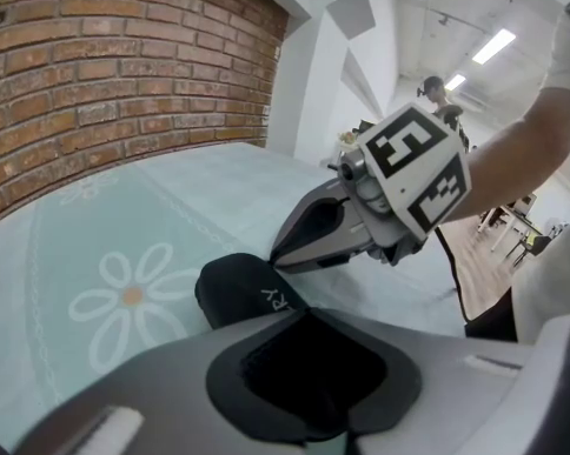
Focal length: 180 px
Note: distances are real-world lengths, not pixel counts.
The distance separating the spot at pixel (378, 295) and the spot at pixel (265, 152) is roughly 62.5 centimetres.
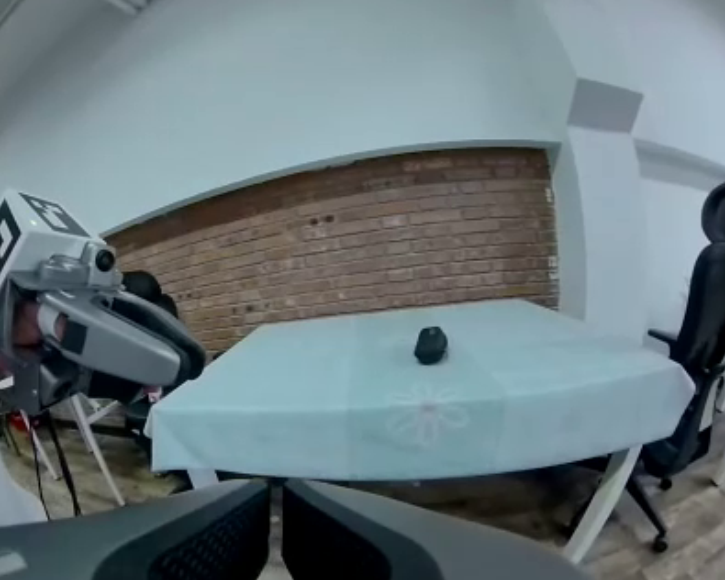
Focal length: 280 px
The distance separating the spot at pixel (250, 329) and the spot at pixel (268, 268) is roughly 32.5 centimetres.
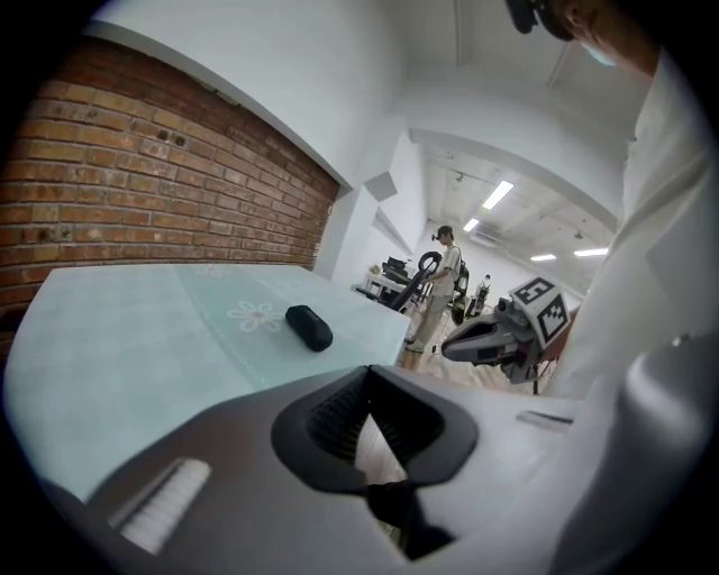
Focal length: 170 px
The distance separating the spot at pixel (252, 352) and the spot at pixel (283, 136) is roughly 98.1 centimetres.
